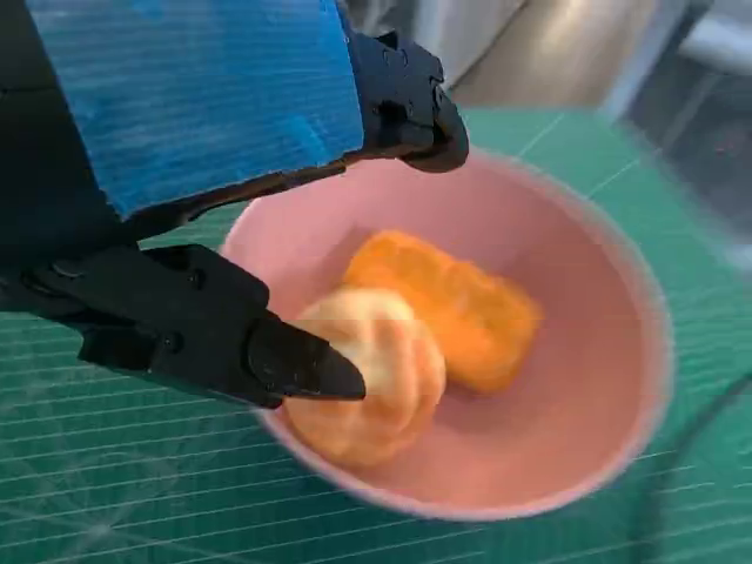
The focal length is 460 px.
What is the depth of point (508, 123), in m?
0.48
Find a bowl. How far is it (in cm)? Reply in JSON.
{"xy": [294, 237], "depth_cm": 23.6}
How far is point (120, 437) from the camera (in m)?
0.24
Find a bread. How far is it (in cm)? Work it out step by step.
Position in the image: (482, 320)
Edges: (348, 268), (524, 352)
Apparent span = √((524 − 348)² + (352 − 268)²) = 195 px
True span ≈ 10.6 cm
Depth = focal length × true span / apparent span = 460 × 10.6 / 195 = 25.0 cm
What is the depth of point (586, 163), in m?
0.45
